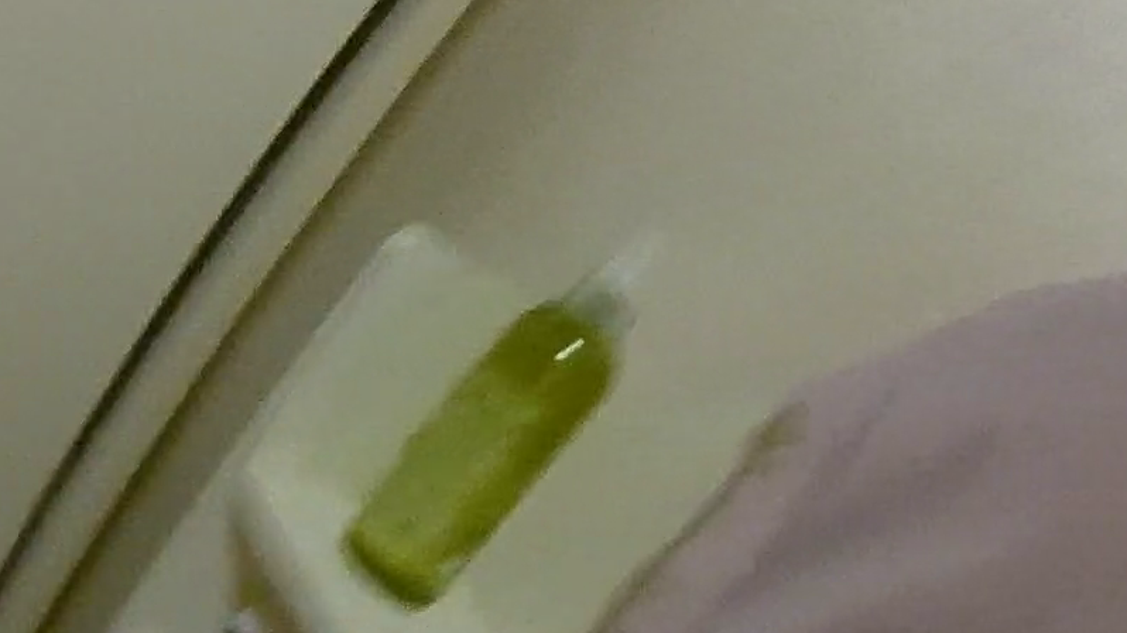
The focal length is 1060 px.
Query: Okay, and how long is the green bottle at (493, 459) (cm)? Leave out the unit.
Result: 15.5
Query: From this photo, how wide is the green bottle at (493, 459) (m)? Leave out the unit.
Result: 0.052
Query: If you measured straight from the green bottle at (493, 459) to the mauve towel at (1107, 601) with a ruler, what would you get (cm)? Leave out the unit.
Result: 24.2
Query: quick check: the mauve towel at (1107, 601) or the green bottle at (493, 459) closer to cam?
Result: mauve towel
